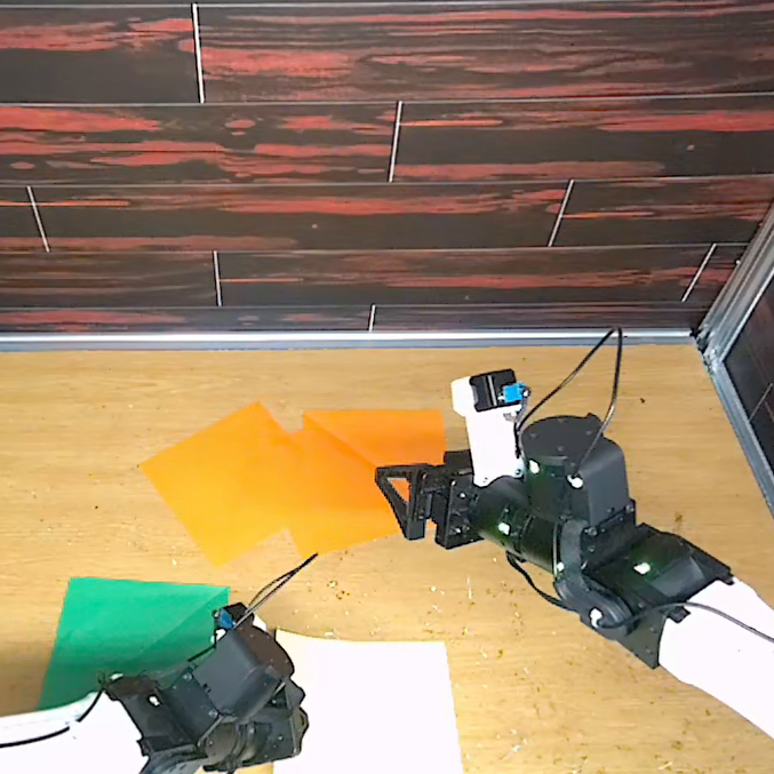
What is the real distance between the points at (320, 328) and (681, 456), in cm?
53.4
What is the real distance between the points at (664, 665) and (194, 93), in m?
0.75
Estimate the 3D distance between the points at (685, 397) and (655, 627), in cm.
73.3
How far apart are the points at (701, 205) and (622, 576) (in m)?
0.72
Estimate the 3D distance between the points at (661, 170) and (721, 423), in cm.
34.4
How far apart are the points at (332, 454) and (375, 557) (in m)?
0.16
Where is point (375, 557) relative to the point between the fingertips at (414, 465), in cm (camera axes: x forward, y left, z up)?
21.6, 1.0, -12.0
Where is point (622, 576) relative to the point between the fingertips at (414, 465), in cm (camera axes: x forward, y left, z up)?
-22.2, -10.4, -6.5
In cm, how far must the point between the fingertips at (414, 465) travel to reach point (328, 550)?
25.8
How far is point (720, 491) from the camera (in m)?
1.07
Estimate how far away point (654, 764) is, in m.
0.86
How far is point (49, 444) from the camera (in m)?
1.11
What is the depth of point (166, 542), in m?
1.02
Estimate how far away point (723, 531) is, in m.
1.02
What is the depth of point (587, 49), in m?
0.91
